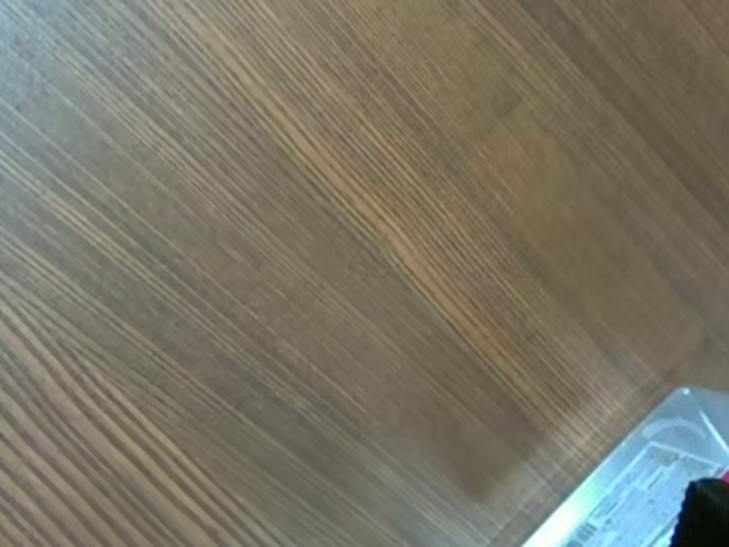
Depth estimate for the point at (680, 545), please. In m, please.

about 0.098 meters

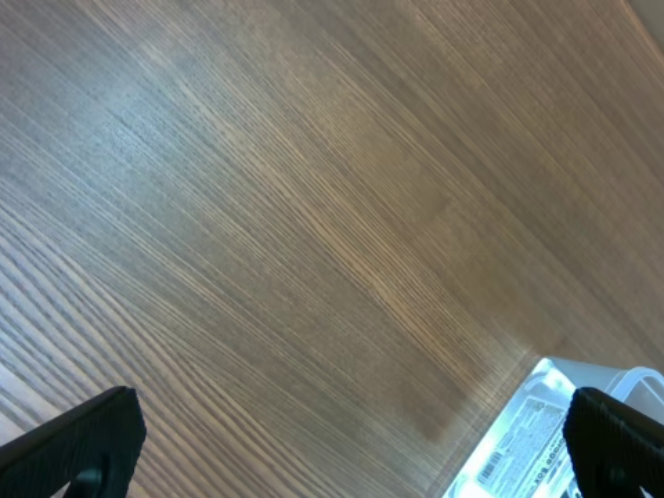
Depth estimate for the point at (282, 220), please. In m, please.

about 0.326 meters

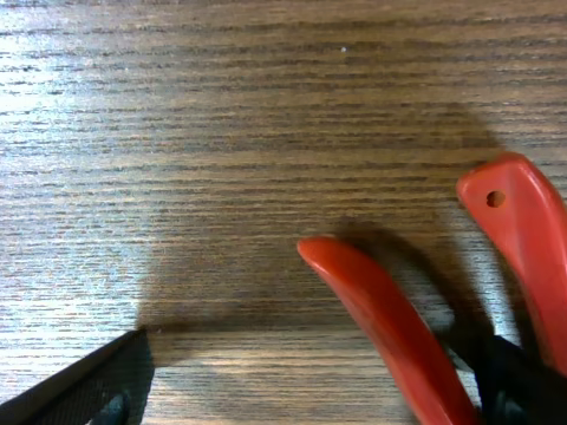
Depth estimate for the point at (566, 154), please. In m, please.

about 0.074 meters

